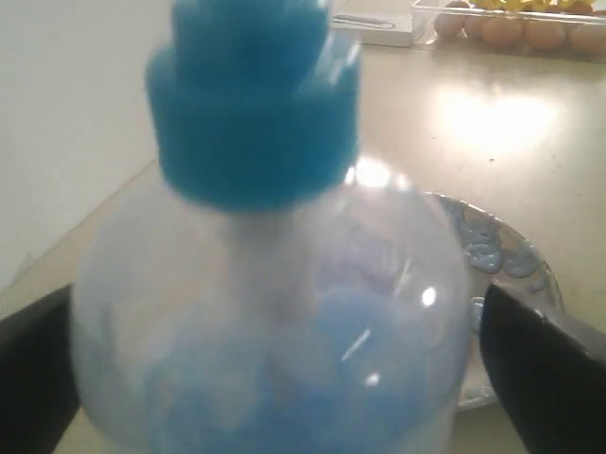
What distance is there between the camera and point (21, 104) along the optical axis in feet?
1.181

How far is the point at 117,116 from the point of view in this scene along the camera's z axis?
1.501 ft

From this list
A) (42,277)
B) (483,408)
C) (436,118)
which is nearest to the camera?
(483,408)

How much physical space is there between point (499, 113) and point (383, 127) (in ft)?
0.454

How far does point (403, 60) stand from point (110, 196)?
49.0 cm

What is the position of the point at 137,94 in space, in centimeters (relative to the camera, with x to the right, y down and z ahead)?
(-16.6, -11.4, 47.6)

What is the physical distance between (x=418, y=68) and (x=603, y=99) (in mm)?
243

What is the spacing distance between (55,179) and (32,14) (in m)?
0.132

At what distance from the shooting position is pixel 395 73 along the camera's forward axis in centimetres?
68.4

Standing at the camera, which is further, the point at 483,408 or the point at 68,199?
the point at 68,199

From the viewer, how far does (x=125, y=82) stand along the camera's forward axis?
1.501 feet

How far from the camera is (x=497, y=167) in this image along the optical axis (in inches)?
17.90

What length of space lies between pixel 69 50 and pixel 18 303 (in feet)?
0.675

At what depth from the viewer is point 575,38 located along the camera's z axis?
665 mm

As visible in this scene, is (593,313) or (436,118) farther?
(436,118)

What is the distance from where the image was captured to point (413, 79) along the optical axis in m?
0.658

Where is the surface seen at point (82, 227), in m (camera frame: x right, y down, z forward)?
(-0.196, 0.019, 0.423)

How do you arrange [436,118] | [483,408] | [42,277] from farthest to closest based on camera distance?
[436,118]
[42,277]
[483,408]

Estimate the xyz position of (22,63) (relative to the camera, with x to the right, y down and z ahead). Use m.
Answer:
(-0.210, -0.107, 0.354)

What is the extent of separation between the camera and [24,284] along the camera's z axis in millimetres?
365

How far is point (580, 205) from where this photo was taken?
1.295 feet

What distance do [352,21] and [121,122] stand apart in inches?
21.17

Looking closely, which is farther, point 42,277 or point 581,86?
point 581,86
